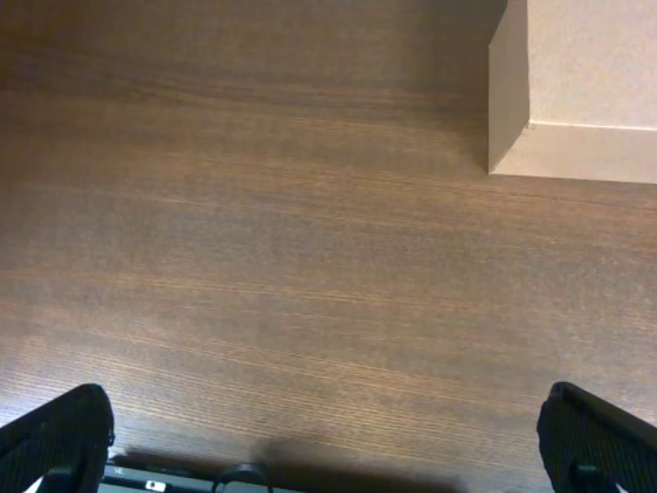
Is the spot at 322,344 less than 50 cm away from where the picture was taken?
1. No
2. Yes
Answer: 2.
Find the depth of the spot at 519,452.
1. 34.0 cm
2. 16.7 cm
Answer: 1.
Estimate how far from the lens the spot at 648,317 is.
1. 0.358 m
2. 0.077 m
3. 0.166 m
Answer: 1.
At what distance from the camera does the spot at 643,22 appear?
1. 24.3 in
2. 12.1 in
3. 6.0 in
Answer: 2.
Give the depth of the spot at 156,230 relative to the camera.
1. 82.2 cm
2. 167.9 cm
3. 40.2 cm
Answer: 3.
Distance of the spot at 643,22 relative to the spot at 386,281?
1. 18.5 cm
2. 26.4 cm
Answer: 2.
